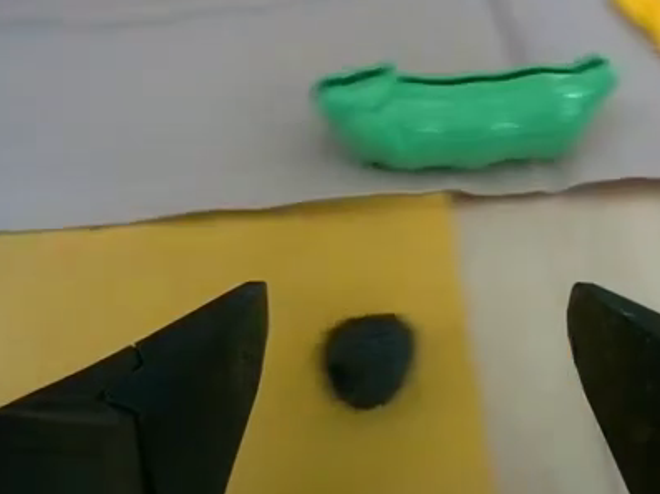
Input: What's the camera depth reading for the green pea pod near (x=463, y=113)?
Output: Roughly 16.1cm
Input: how wide would u say the small dark ball near (x=368, y=358) is
Output: Roughly 2.4cm
Input: From the camera, how far is the small dark ball near (x=368, y=358)?
Output: Roughly 13.2cm
